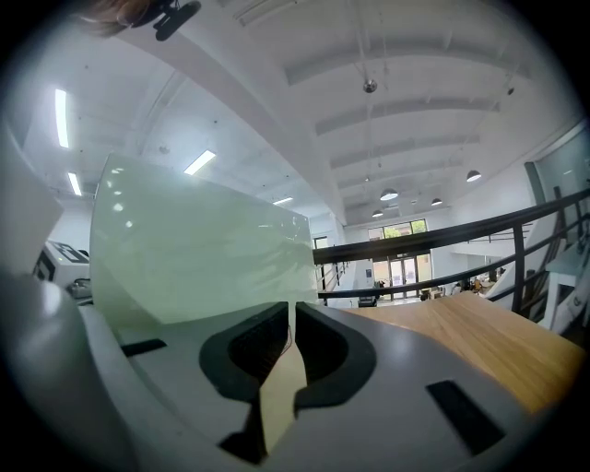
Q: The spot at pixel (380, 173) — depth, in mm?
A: The spot at pixel (380, 173) lies at roughly 4629 mm from the camera.
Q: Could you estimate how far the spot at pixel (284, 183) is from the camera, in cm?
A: The spot at pixel (284, 183) sits 528.1 cm from the camera.
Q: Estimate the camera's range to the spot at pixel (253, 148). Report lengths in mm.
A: Relative to the camera, the spot at pixel (253, 148) sits at a depth of 3239 mm.
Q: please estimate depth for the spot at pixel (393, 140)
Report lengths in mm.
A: The depth of the spot at pixel (393, 140) is 3068 mm.
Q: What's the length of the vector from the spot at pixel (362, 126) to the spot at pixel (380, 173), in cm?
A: Taking depth into account, the spot at pixel (362, 126) and the spot at pixel (380, 173) are 252.6 cm apart.
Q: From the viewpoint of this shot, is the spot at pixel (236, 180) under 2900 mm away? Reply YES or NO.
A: NO
